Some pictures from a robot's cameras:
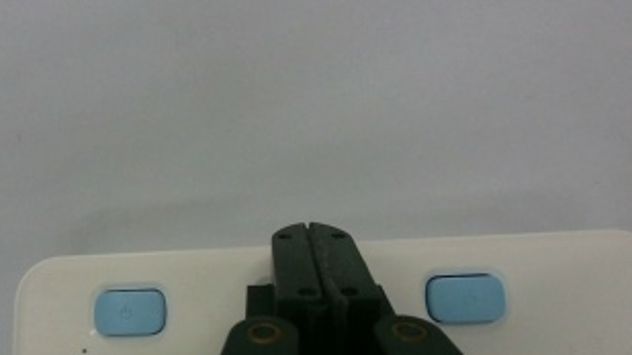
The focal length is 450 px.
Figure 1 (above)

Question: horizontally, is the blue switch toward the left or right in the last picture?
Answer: Right

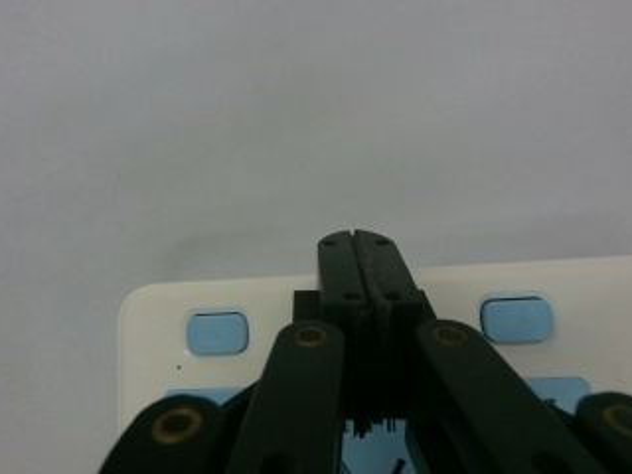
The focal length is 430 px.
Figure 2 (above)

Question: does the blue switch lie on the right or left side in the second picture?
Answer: Left

